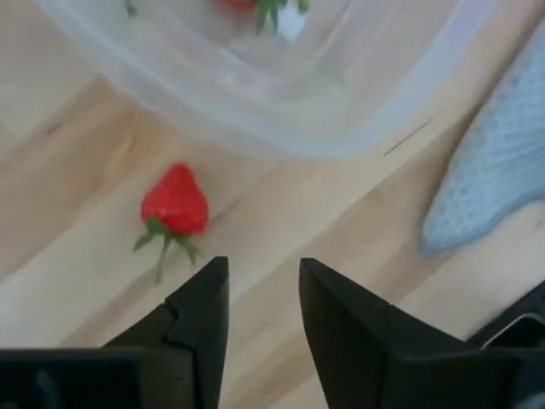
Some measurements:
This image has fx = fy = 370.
Query: Coming at the loose strawberry near (174, 205) from the side opposite the tupperware near (297, 103): is that the right or left in the camera image?
Result: left
Query: If the robot must leave behind whichever item appears nearer the bottom of the photo, which of the tupperware near (297, 103) or the loose strawberry near (174, 205) does it take?
Result: the tupperware
Query: After mirroring the image left-to-right, on which side of the gripper, left or right, would the loose strawberry near (174, 205) sit?
Result: right
